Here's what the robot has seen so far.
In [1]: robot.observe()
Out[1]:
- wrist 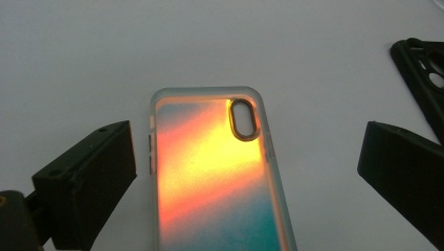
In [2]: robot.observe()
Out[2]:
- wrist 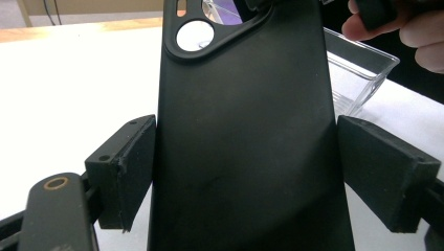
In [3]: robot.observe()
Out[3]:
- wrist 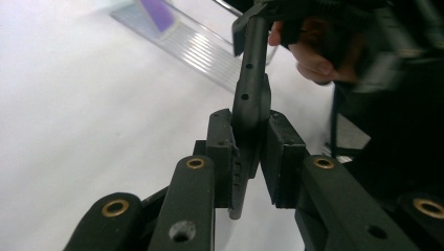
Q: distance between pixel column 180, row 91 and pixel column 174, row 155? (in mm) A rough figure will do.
102
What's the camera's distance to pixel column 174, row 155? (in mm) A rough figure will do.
264
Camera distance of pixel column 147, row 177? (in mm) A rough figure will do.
238
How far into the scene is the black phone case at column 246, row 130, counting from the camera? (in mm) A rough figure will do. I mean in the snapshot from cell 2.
86
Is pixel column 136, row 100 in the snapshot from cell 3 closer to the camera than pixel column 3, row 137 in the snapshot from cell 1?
no
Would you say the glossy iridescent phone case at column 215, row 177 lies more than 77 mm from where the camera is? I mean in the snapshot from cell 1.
yes
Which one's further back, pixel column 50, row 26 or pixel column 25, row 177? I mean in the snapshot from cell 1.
pixel column 50, row 26
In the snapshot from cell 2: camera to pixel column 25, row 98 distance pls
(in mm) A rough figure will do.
223
